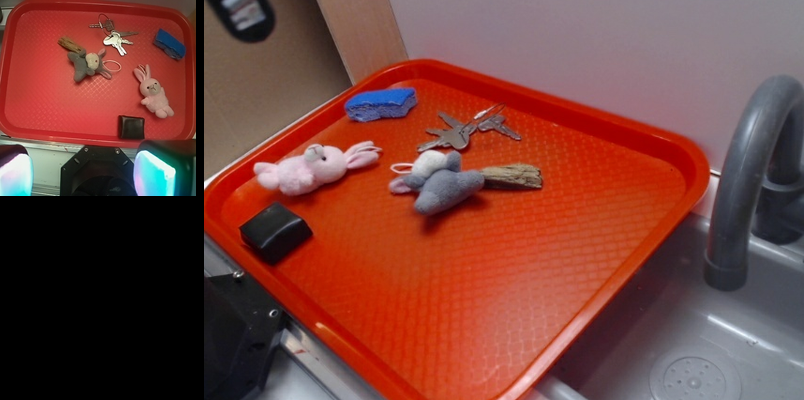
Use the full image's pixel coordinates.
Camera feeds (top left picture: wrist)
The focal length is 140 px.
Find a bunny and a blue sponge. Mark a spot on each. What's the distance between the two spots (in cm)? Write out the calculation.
Bunny: pixel (153, 91), depth ≈ 26.2 cm
Blue sponge: pixel (168, 43), depth ≈ 27.7 cm
Gap across the image ≈ 11.2 cm
Depth gap = 27.7 − 26.2 = 1.5 cm
Straight-line distance = √(gap across the image² + depth gap²) = √(11.2² + 1.5²) = 11.3 cm
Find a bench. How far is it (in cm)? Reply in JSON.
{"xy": [48, 156], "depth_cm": 29.3}
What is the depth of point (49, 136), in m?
0.28
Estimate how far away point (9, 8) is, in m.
0.34
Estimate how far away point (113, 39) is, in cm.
30.2
